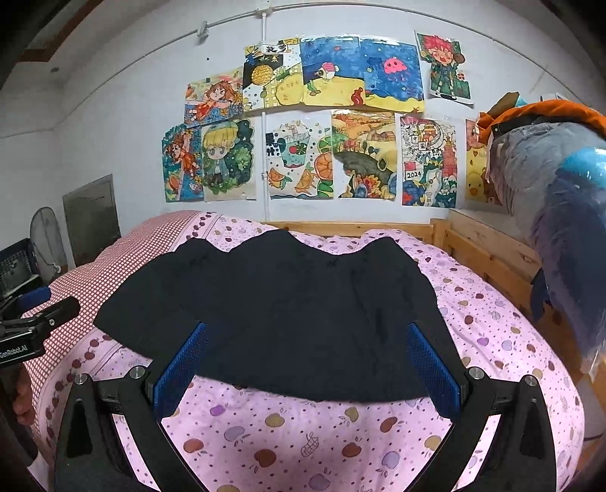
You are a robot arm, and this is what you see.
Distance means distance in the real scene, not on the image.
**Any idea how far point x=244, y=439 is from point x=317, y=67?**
1087 millimeters

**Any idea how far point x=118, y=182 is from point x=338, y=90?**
1290 millimeters

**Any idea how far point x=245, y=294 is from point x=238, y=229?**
452 millimeters

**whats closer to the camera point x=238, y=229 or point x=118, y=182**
Point x=238, y=229

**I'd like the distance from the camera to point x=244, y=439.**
159 millimeters

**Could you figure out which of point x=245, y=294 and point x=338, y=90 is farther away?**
Point x=338, y=90

